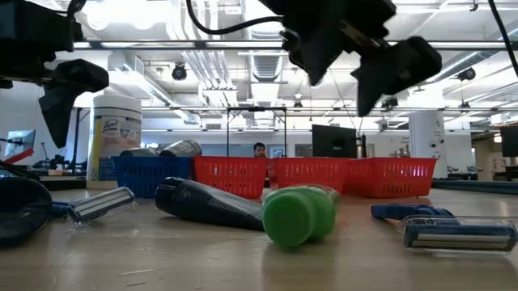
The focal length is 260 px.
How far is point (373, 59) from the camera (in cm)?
24.7
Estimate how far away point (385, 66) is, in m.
0.22
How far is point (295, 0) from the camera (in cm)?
21.3
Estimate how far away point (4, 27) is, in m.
0.23
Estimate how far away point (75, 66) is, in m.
0.32
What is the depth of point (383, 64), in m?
0.23
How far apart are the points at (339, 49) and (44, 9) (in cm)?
29.1
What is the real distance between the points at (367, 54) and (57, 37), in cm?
30.5
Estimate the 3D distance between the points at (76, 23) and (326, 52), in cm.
26.2
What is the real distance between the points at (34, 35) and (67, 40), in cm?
3.0
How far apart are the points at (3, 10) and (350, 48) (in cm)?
32.5
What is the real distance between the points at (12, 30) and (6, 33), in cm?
1.4
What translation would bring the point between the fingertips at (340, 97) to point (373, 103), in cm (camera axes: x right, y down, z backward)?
2.9, 0.3, -0.7
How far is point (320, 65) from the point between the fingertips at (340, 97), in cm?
3.2
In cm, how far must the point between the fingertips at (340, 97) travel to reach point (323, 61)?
3.2
